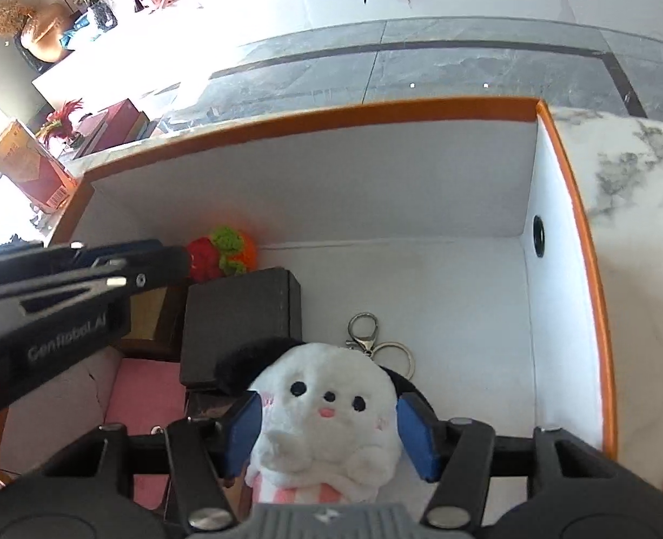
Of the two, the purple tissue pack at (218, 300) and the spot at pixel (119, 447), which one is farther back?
I can't find the purple tissue pack in this picture.
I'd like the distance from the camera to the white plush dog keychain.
approximately 6.4 inches
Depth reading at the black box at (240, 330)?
approximately 9.4 inches
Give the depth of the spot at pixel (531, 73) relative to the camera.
approximately 37.8 inches
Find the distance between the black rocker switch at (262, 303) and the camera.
This image doesn't seem to have a black rocker switch in it.
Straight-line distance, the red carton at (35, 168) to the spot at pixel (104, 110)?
approximately 19.5 inches
